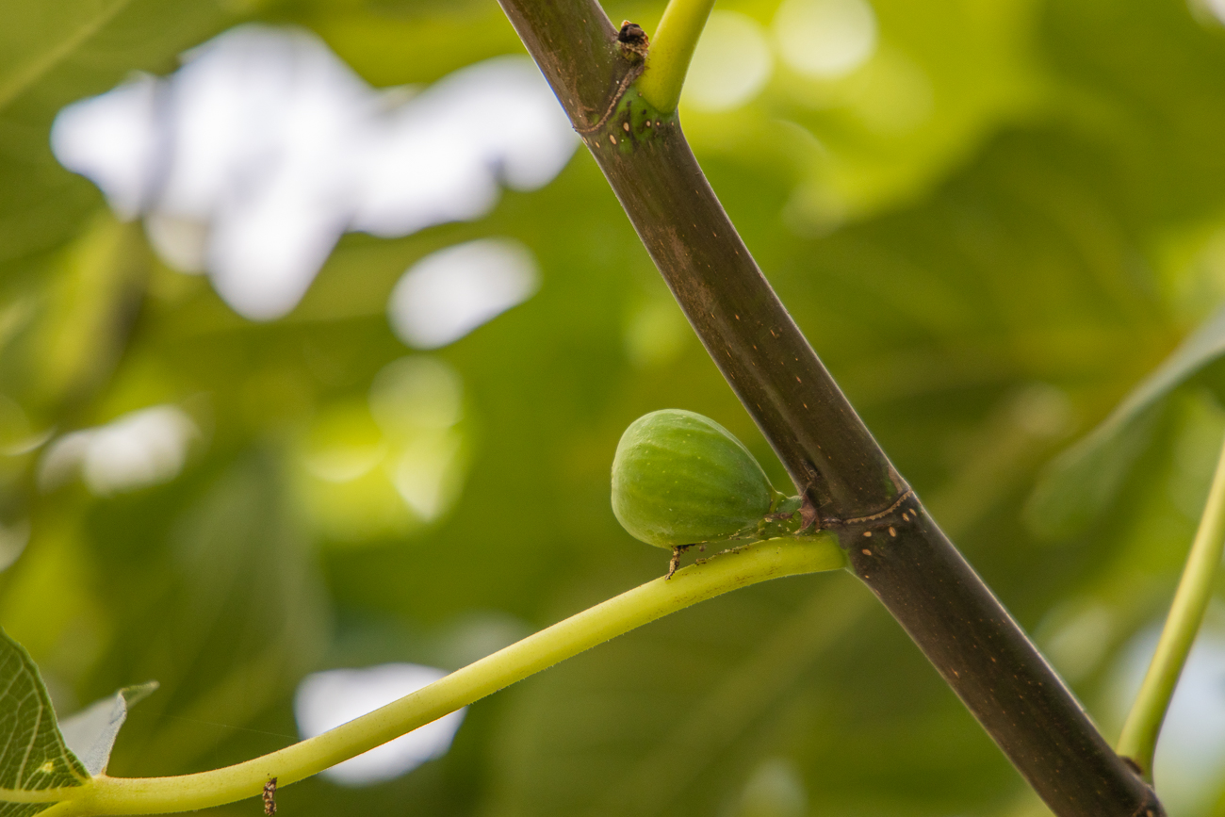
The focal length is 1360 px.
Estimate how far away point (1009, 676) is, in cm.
20.7
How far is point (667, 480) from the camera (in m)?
0.209
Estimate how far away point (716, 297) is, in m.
0.197
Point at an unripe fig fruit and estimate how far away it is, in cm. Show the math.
Position in the image: (686, 481)
Endpoints: (612, 461), (770, 503)
Apparent span = √((770 − 612)² + (503 − 461)²) = 163 px
Physical span ≈ 2.5 cm
Distance from the camera = focal length × physical span / apparent span = 1360 × 2.5 / 163 = 20.9 cm
